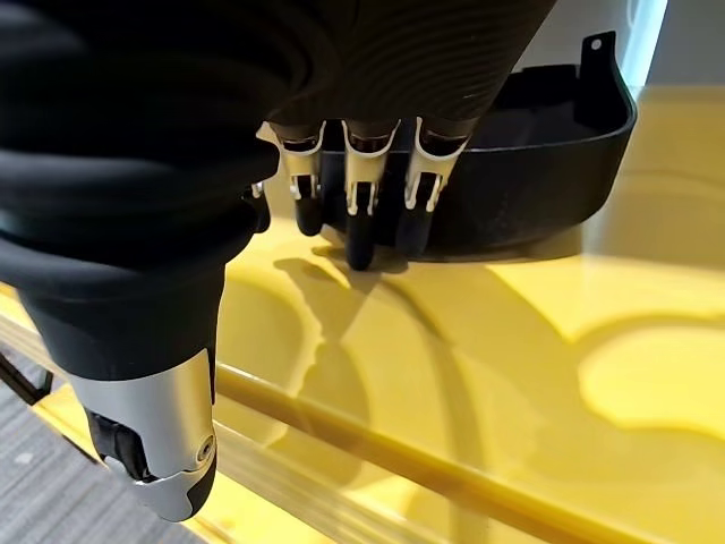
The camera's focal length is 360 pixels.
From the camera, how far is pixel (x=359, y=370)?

Approx. 0.142 metres

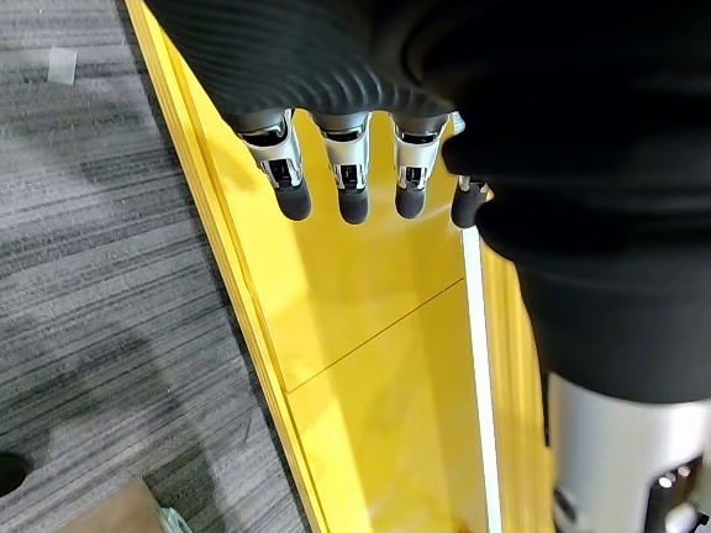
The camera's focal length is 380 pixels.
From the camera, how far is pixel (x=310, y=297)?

Approx. 0.435 metres

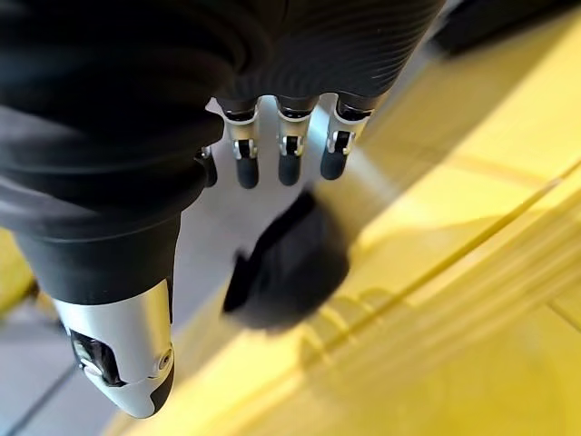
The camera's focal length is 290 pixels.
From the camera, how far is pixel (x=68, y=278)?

Approx. 0.062 metres

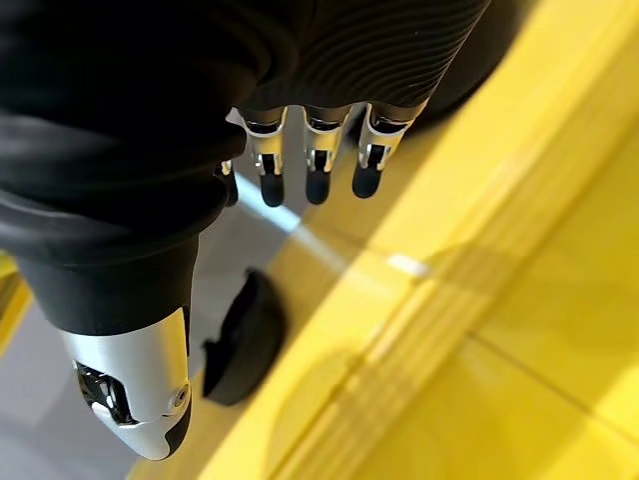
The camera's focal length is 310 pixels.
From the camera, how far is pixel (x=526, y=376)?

Approx. 0.181 metres

